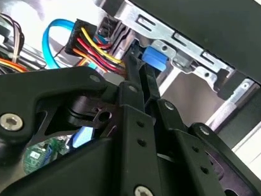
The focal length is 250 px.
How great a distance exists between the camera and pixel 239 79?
16.3 cm

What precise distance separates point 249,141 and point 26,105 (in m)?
0.403

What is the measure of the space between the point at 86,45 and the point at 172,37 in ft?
0.181

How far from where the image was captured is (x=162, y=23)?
5.64 inches

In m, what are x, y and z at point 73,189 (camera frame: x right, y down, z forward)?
(-0.015, 0.024, 0.065)

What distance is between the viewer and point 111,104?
11.8cm

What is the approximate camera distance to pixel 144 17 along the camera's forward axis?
0.142 meters

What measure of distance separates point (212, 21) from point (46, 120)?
0.103 meters

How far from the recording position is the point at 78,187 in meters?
0.066

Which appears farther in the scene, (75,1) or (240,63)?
(75,1)

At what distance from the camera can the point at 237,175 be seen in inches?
4.04

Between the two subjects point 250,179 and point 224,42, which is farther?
point 224,42

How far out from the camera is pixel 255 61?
153 millimetres

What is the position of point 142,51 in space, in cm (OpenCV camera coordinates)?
(0.8, -3.1, 16.8)

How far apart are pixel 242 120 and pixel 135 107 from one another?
0.318ft

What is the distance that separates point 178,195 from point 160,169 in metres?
0.011

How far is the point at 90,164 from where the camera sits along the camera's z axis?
75 mm

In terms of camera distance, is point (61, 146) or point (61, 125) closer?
point (61, 125)

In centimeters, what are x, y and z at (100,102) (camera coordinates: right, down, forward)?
(-1.4, 0.2, 11.7)

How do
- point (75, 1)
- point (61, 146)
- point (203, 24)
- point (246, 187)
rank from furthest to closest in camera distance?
1. point (61, 146)
2. point (75, 1)
3. point (203, 24)
4. point (246, 187)

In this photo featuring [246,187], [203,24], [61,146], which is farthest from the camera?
[61,146]

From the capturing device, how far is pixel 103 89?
11.5 cm

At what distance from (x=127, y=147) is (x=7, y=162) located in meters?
0.035
